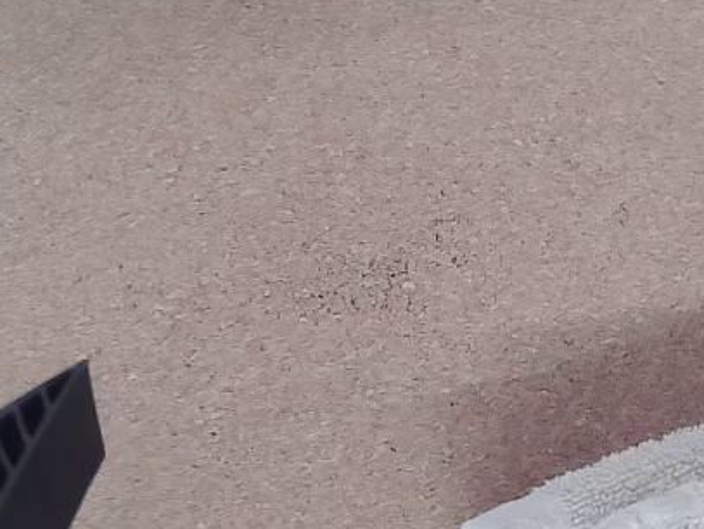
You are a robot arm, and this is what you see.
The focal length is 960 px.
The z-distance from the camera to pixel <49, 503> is 112 mm.
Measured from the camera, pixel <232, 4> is 247 mm away.
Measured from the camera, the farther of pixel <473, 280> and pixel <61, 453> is pixel <473, 280>.
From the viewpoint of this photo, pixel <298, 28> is 245 mm away.
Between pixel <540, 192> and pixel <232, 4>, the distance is 96 mm.
